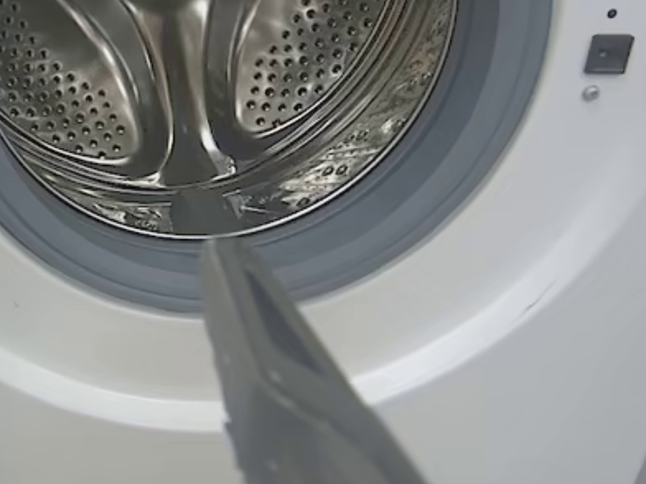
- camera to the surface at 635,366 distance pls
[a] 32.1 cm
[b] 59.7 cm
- b
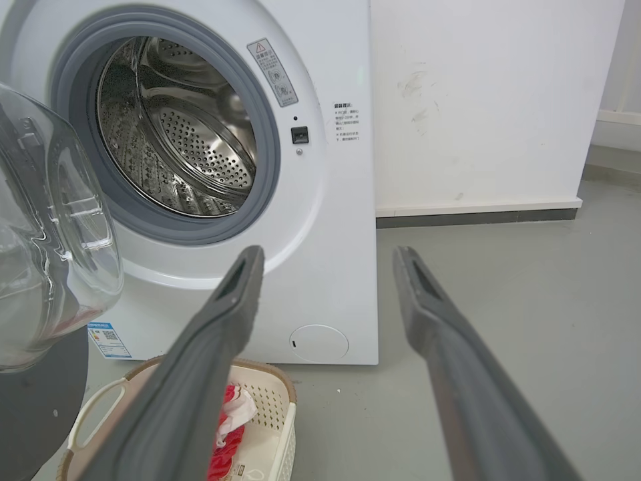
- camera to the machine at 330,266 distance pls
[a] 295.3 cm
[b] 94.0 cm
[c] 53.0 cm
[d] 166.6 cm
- c
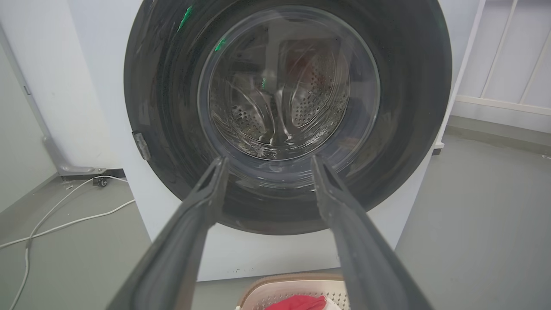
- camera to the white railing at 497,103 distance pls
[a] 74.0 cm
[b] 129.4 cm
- b
